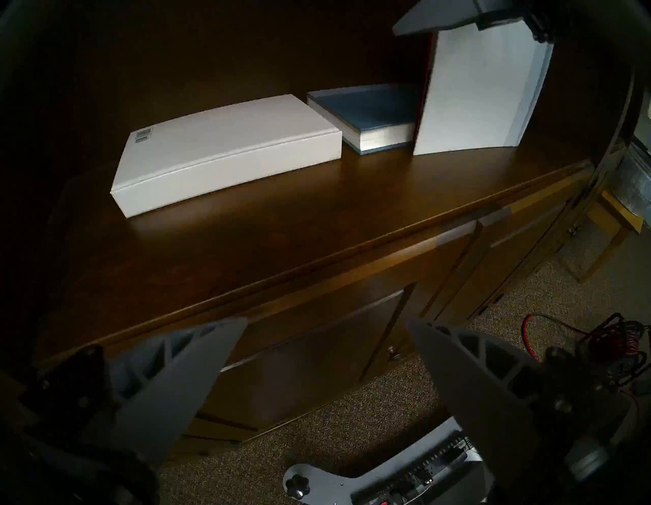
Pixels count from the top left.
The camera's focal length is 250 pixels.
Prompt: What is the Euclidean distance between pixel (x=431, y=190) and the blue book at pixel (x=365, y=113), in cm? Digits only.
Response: 13.9

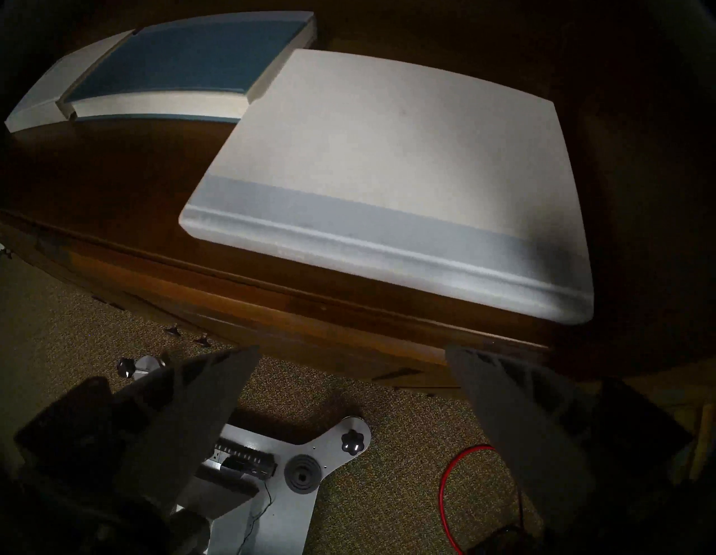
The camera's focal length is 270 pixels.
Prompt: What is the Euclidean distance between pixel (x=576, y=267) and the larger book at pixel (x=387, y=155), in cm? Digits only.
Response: 13.0

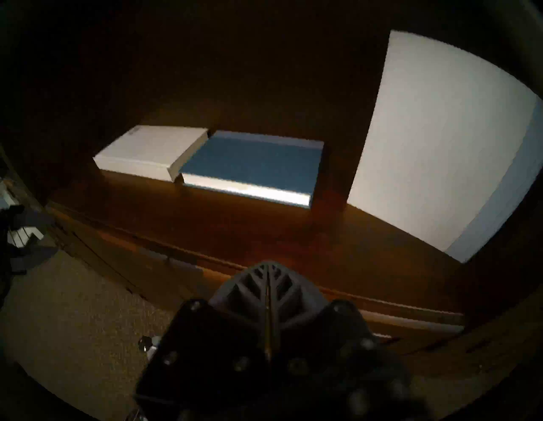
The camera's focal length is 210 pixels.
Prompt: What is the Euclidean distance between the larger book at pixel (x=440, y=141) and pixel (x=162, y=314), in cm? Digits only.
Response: 117.9

